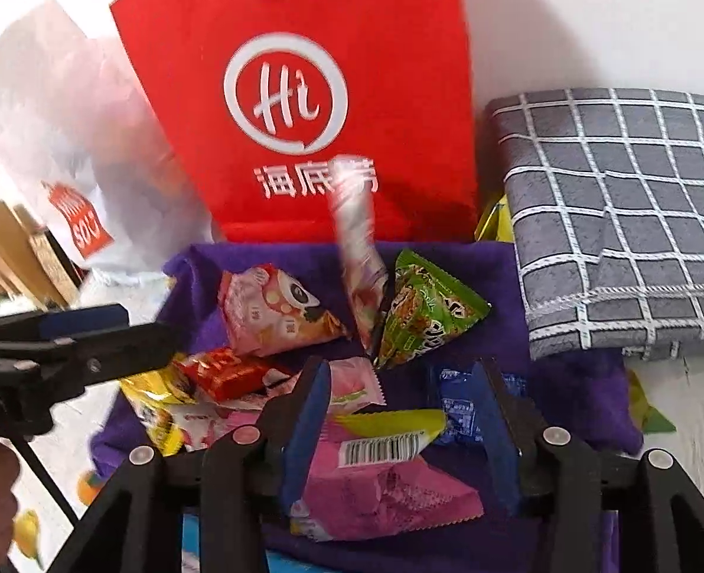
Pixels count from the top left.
What distance is the red bag at <306, 66> from the camera at?
approx. 18.1 centimeters

Looking at this photo, what's the depth of the pink barcode packet at <383, 486>?
approx. 13.8 centimeters

Based on this photo, what's the distance between the blurred pale pink packet at <356, 238> and the red bag at <306, 66>?
approx. 11.5 centimeters

What's the depth to the folded grey checked cloth at <666, 220>?
approx. 18.2 centimeters

